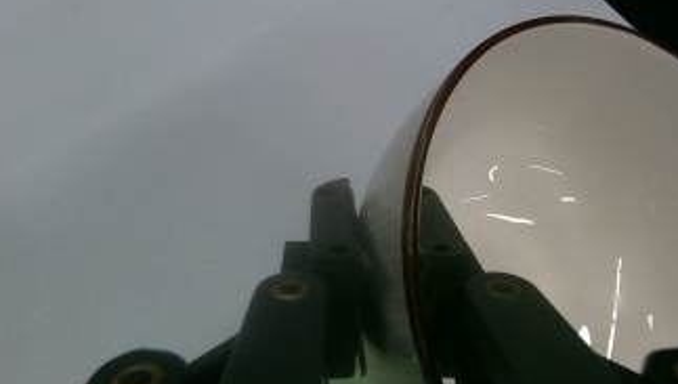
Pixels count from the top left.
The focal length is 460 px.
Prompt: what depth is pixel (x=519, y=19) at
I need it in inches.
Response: The depth is 11.7 inches.

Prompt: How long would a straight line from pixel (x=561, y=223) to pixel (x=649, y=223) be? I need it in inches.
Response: The distance is about 0.8 inches.

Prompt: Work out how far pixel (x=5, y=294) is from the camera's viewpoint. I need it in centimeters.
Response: About 14.9 centimeters.

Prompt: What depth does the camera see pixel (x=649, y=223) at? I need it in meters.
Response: Roughly 0.120 meters from the viewpoint.

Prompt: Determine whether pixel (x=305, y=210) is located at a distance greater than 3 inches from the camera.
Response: yep

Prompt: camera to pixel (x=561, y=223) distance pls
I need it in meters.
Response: About 0.133 meters from the camera.

